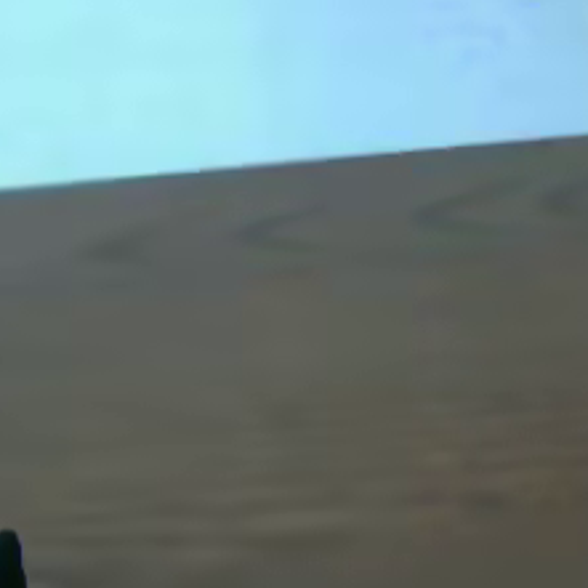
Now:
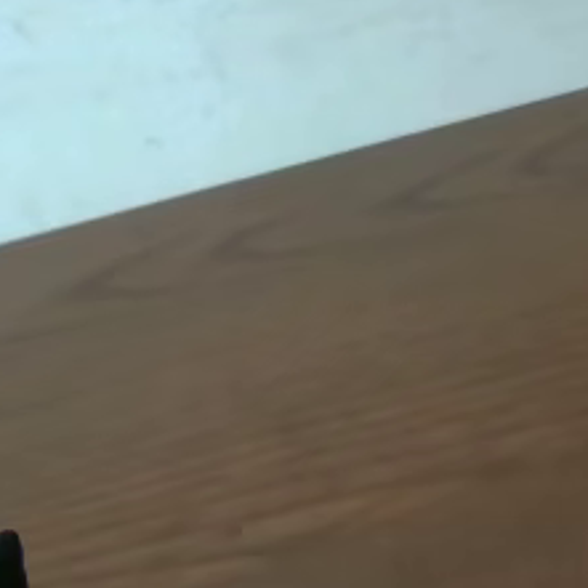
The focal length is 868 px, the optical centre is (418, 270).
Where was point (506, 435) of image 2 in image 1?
[501, 470]
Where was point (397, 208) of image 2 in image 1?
[420, 221]
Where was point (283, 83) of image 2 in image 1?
[328, 78]
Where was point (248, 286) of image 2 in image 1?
[266, 274]
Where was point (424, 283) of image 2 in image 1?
[438, 302]
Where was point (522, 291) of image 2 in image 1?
[533, 328]
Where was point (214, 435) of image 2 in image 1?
[217, 420]
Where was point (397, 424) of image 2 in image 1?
[397, 441]
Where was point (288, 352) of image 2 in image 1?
[298, 349]
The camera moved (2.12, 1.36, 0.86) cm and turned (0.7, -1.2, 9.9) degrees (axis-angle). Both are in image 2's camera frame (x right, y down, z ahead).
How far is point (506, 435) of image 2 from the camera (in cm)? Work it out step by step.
Match in image 1: (501, 470)
Lens distortion: small
Without the rotation = (501, 470) rotated by (-0.7, 1.2, -9.9) degrees = (554, 463)
Parallax in x = 554 − 506 = 48 px
Pixels from centre = 554 − 418 = 136 px
Depth = (focal length × move right − pixels from centre × move ahead) ÷ parallax = (868 × 2.12 − 136 × 0.86) ÷ 48 = (1840.16 − 116.96) ÷ 48 = 1723.2 ÷ 48 = 35.9 cm
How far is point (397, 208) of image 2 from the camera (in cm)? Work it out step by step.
Match in image 1: (420, 221)
Lens distortion: small
Without the rotation = (420, 221) rotated by (-0.7, 1.2, -9.9) degrees = (431, 230)
Parallax in x = 431 − 397 = 34 px
Pixels from centre = 431 − 418 = 13 px
Depth = (focal length × move right − pixels from centre × move ahead) ÷ parallax = (868 × 2.12 − 13 × 0.86) ÷ 34 = (1840.16 − 11.18) ÷ 34 = 1828.98 ÷ 34 = 53.8 cm
